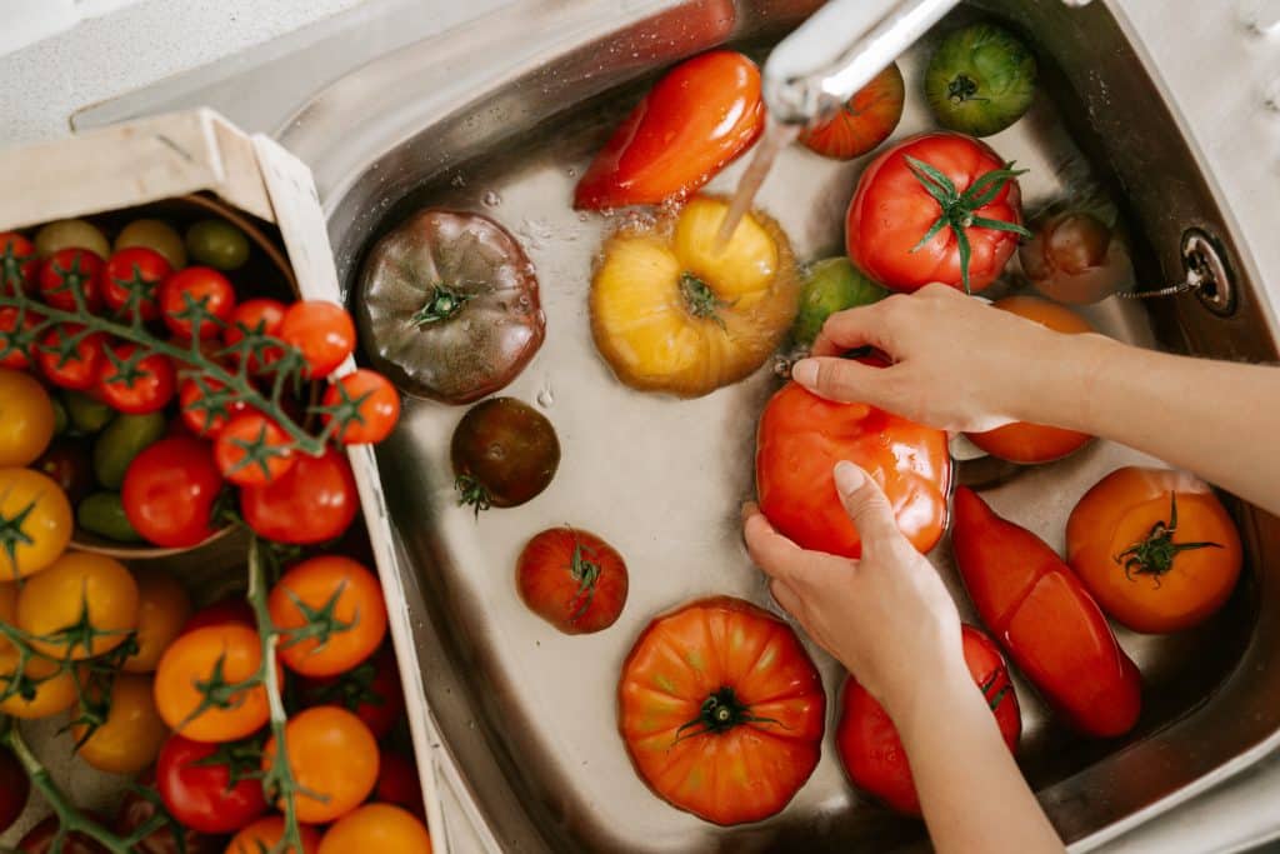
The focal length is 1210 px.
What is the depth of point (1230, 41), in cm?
52.5
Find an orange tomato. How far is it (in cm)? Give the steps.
Location: (1155, 548)
Edge pixels: (1078, 503), (1230, 594)
Size in pixels = sqrt((1230 - 1078)^2 + (594 - 503)^2) = 177 px
Real size ≈ 8.0 cm
Depth = focal length * real size / size in pixels = 1210 * 8.0 / 177 = 54.7 cm
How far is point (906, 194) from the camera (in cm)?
53.1
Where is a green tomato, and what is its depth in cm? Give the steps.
Location: (980, 79)
Edge pixels: (938, 118), (1023, 43)
Size in pixels = sqrt((1023 - 938)^2 + (118 - 43)^2) = 113 px
Real size ≈ 5.3 cm
Depth = focal length * real size / size in pixels = 1210 * 5.3 / 113 = 56.8 cm
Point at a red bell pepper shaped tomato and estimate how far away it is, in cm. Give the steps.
Location: (1046, 622)
Edge pixels: (956, 490), (1128, 729)
Size in pixels = sqrt((1128 - 956)^2 + (729 - 490)^2) = 294 px
Real size ≈ 13.3 cm
Depth = focal length * real size / size in pixels = 1210 * 13.3 / 294 = 54.7 cm
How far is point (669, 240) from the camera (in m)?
0.561
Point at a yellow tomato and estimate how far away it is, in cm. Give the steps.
Location: (694, 300)
Edge pixels: (596, 340), (794, 259)
Size in pixels = sqrt((794 - 596)^2 + (340 - 259)^2) = 214 px
Real size ≈ 9.8 cm
Depth = focal length * real size / size in pixels = 1210 * 9.8 / 214 = 55.4 cm
